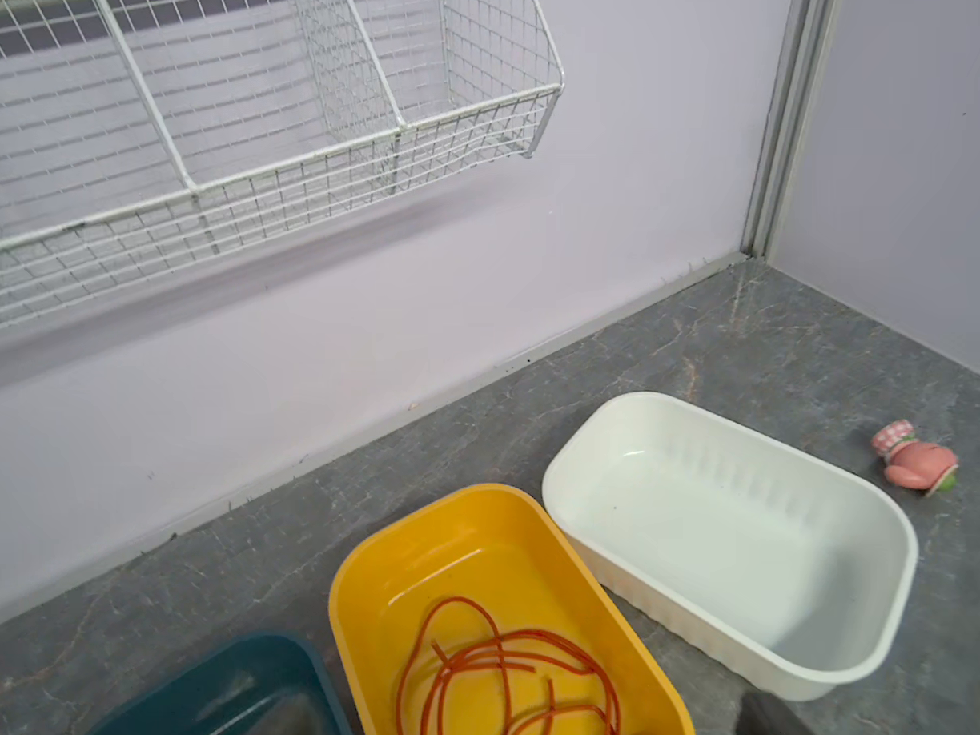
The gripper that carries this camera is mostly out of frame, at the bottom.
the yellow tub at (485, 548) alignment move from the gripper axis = 1.9cm left, 20.4cm down.
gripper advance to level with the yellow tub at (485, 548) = 30.0cm.
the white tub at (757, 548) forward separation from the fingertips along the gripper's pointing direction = 28.8cm.
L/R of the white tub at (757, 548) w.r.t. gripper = Right.
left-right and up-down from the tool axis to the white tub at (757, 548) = 20.3cm right, 19.6cm down.
